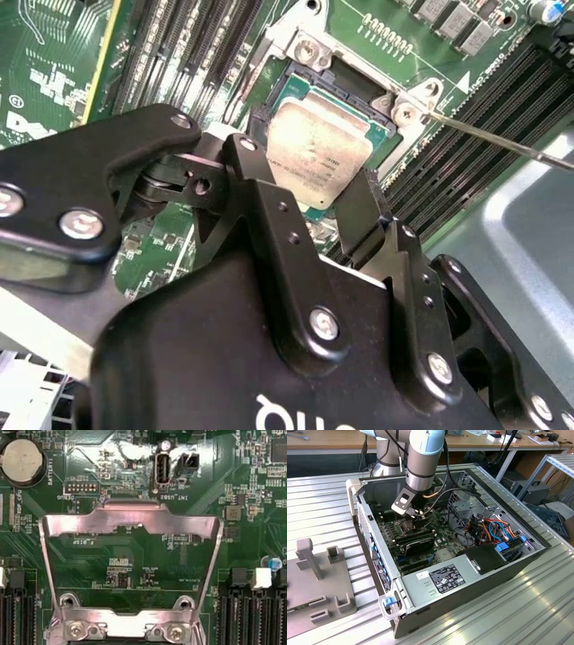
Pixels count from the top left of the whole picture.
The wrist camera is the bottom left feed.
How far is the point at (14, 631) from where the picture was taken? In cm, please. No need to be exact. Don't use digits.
sixteen centimetres
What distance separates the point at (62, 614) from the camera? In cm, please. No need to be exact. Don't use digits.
fifteen centimetres
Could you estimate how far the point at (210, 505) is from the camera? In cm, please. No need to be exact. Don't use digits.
seventeen centimetres
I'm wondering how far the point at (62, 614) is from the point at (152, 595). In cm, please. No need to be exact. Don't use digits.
four centimetres
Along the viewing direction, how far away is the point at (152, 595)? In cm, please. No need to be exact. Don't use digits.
sixteen centimetres
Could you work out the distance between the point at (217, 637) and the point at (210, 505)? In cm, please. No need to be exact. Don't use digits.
six centimetres
